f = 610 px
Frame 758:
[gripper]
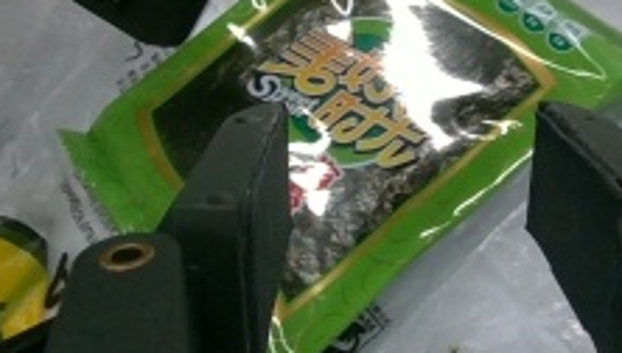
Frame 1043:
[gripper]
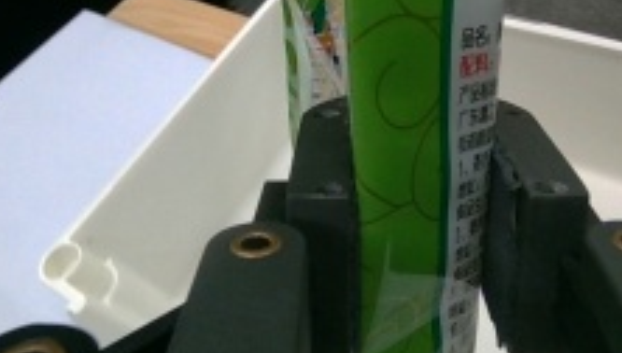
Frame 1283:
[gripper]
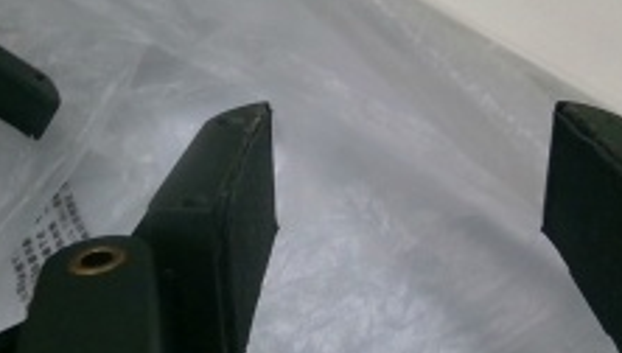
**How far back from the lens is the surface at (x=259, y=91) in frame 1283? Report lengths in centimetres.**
approx. 25.1 centimeters

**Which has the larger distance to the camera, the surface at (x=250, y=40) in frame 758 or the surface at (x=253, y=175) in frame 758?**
the surface at (x=250, y=40) in frame 758

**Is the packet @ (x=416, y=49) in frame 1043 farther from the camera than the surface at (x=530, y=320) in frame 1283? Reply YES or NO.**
NO

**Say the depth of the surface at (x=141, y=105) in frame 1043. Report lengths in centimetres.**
approx. 43.3 centimeters

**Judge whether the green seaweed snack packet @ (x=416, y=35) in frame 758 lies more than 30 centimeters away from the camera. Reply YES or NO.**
NO

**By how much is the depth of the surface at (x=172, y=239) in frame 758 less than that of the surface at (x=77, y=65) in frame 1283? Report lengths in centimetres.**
18.5 centimeters

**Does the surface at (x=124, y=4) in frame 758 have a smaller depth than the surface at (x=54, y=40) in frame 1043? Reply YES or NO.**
YES

